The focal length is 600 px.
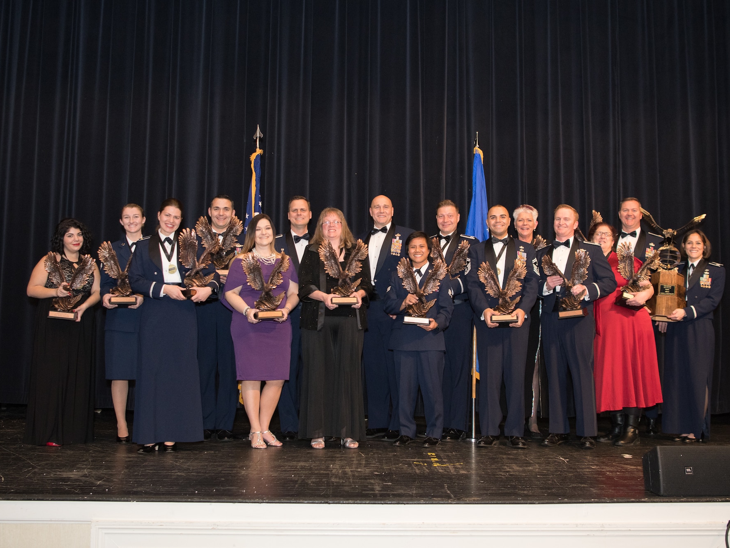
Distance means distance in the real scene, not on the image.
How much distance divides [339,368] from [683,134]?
520 cm

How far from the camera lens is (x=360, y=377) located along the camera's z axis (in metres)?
4.48

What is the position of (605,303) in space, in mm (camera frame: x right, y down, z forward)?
(1963, 242, 4858)

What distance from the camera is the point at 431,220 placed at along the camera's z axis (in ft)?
22.2

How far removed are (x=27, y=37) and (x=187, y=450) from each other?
5583 millimetres

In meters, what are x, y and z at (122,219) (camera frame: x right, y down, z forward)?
(-1.86, -0.42, 4.67)

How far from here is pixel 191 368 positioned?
4.33 meters

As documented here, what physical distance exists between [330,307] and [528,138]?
12.7ft

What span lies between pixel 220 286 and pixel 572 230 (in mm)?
2788

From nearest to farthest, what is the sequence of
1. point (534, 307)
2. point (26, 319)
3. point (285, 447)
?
point (285, 447)
point (534, 307)
point (26, 319)

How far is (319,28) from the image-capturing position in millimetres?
7005

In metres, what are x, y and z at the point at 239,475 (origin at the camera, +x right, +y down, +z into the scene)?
(-0.72, 1.16, 3.47)

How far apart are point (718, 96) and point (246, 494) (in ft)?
22.9

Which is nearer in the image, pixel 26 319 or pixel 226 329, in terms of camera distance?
pixel 226 329

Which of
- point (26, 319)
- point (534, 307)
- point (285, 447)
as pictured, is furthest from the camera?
point (26, 319)

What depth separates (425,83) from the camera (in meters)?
6.95

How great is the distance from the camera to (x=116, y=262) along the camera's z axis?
14.5 feet

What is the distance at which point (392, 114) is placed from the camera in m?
6.88

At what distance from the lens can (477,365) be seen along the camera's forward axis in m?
5.15

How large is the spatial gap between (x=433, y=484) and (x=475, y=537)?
39 cm

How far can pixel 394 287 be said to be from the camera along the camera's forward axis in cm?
460

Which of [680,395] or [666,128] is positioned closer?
[680,395]
